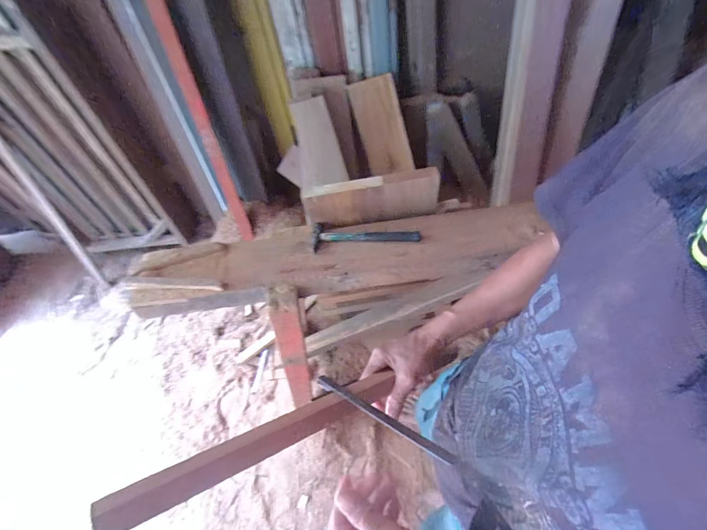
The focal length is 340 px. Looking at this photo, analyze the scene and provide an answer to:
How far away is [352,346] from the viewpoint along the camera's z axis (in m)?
1.310

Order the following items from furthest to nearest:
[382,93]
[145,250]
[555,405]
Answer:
[145,250] > [382,93] > [555,405]

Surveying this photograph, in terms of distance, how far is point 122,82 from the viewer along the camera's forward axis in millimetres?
1168

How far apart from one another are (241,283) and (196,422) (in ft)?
2.633

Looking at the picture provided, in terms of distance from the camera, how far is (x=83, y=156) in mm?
1350

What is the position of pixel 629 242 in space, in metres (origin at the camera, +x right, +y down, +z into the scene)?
(0.172, -0.014, 0.202)

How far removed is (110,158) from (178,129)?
0.287m

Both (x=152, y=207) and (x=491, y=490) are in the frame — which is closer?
(x=491, y=490)

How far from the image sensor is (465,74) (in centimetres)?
126.8

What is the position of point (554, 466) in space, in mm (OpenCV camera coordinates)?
(141, 140, 226)

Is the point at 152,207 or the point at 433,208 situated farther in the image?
the point at 152,207

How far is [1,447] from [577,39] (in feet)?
7.875

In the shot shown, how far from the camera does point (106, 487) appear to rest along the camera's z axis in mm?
1123

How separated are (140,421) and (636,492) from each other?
1514 millimetres

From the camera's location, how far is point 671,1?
864 millimetres

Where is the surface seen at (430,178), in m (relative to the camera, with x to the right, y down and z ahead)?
(0.173, -0.193, 0.748)

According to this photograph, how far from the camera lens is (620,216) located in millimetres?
218

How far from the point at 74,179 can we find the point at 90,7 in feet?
2.205

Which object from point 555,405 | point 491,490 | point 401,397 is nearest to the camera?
point 555,405

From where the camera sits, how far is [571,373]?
0.225 m

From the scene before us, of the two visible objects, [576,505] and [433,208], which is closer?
[576,505]

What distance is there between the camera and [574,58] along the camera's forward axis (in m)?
0.938

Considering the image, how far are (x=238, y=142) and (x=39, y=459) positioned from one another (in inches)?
53.81
